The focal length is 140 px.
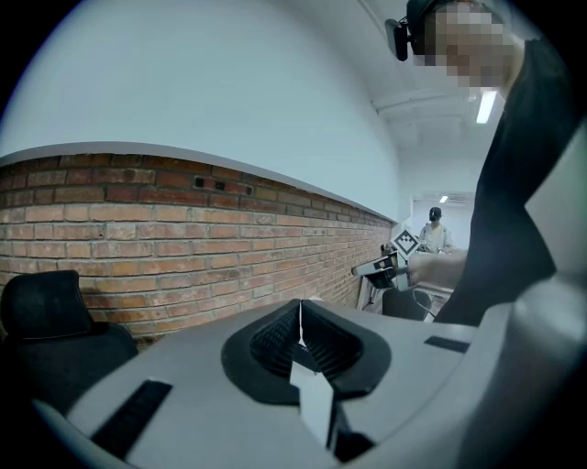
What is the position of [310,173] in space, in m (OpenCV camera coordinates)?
(0.064, -0.269, 0.583)

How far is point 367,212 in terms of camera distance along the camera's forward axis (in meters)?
1.476

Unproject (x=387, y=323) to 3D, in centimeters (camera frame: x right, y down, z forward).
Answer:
(5.3, 5.2, 6.3)

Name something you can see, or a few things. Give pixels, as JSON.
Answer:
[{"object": "distant person", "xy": [435, 230]}]

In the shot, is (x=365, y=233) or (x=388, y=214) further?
(x=388, y=214)

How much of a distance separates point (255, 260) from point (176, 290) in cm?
33.9

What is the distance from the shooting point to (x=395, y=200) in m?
2.115

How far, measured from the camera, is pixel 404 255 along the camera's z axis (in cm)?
29.7

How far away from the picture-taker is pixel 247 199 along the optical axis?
0.548 m

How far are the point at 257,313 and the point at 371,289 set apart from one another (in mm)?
2357

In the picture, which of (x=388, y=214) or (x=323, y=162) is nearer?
(x=323, y=162)

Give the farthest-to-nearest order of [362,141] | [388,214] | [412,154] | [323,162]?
[412,154]
[388,214]
[362,141]
[323,162]

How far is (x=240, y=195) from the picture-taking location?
20.81 inches

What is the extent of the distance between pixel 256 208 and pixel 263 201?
0.047m

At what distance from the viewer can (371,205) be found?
1.158 meters

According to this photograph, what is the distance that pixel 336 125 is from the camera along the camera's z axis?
2.284 feet

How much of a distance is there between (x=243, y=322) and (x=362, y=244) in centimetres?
159.5

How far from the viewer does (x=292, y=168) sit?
1.675ft
